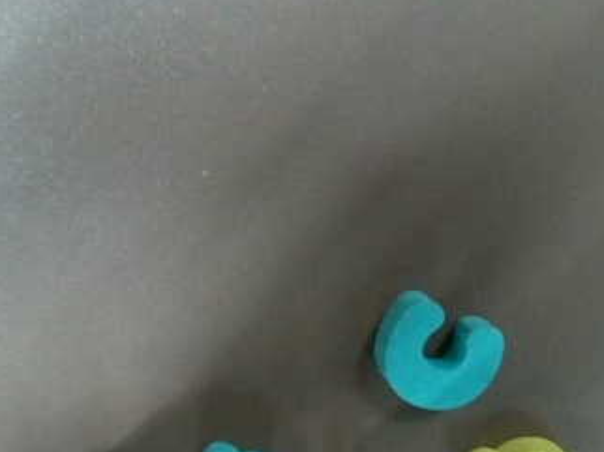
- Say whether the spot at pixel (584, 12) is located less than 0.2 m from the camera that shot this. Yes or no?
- Yes.
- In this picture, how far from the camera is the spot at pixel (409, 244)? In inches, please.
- Maybe 5.9 in.
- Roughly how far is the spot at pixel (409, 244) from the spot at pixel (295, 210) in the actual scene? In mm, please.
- They're about 25 mm apart.
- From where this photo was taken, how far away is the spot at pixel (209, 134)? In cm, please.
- 14.0 cm from the camera.
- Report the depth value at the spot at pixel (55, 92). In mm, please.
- The spot at pixel (55, 92) sits about 135 mm away.
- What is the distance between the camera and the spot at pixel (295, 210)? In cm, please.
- About 14.6 cm from the camera.
